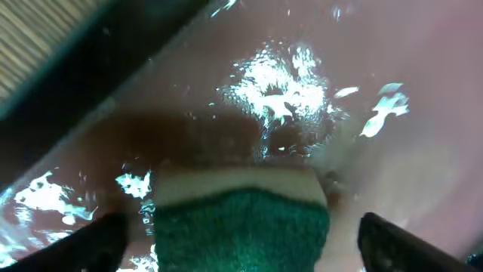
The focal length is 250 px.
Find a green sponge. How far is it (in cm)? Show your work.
Position in the image: (244, 230)
Edges: (155, 230), (327, 230)
Apparent size = 327 - 155 = 172 px
Actual size: about 5.4 cm
Distance from the camera = focal length * actual size / apparent size = 250 * 5.4 / 172 = 7.8 cm
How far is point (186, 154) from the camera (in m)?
0.084
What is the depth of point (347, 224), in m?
0.108
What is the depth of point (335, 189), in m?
0.100
